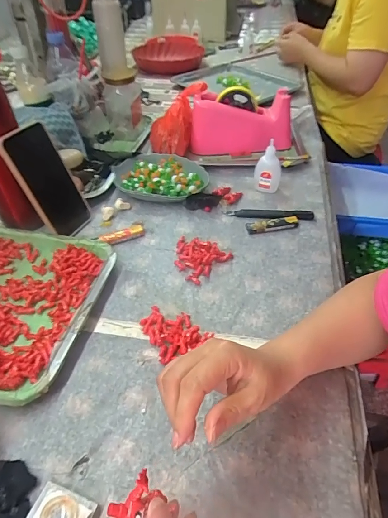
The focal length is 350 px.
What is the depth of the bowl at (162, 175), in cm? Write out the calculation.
Edge pixels: (114, 178), (209, 178)
Actual size ≈ 17.0 cm
Apparent size = 209 - 114 = 95 px
Distance = focal length × actual size / apparent size = 350 × 17.0 / 95 = 62.6 cm
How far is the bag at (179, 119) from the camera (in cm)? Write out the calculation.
Edge pixels: (193, 83), (171, 154)
Actual size ≈ 14.5 cm
Apparent size = √((193 - 171)² + (154 - 83)²) = 74 px
Distance = focal length × actual size / apparent size = 350 × 14.5 / 74 = 68.6 cm
